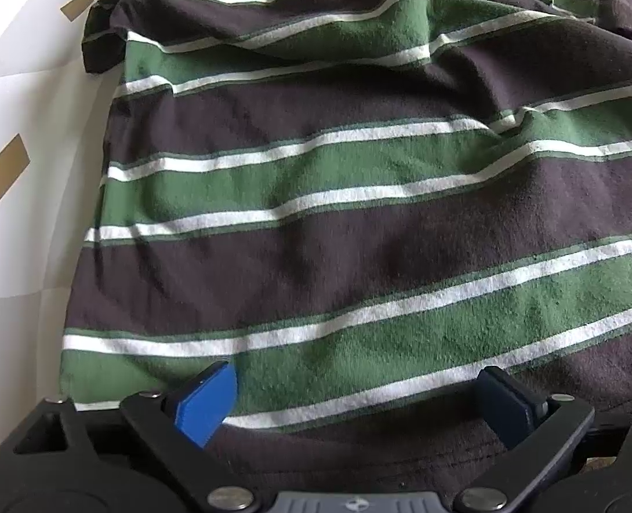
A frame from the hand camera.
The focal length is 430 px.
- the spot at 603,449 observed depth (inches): 3
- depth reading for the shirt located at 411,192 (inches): 7
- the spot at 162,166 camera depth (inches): 7
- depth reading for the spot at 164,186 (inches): 7
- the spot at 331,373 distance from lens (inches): 6
